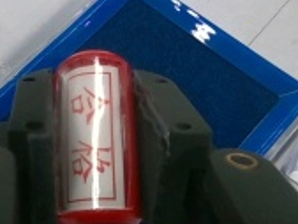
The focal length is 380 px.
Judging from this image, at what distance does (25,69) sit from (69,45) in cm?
1.9

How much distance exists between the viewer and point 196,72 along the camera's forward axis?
0.146m

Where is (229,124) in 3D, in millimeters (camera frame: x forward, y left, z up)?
(139, -26, -5)

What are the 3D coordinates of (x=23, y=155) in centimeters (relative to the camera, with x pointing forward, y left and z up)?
(8.0, 2.7, -1.0)

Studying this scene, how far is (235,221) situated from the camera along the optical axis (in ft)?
0.225

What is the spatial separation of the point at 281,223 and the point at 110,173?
0.043 metres

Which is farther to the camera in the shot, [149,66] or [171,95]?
[149,66]

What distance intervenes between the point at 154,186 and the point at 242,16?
0.109 metres

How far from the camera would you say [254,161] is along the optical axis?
0.085 meters

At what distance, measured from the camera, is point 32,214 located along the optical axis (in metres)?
0.084

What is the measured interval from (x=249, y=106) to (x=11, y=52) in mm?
96

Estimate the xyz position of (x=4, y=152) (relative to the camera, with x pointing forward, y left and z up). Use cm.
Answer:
(7.7, 3.0, -0.8)

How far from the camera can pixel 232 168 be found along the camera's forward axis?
8.1cm

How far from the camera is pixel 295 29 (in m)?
0.177

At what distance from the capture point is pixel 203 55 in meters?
0.149

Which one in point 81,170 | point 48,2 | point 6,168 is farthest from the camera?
point 48,2

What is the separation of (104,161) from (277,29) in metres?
0.111

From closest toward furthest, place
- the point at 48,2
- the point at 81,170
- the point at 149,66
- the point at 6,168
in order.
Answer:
the point at 6,168 < the point at 81,170 < the point at 149,66 < the point at 48,2

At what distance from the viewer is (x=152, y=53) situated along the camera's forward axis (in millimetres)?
147

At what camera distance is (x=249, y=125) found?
14.0 cm

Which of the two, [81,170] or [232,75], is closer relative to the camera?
[81,170]
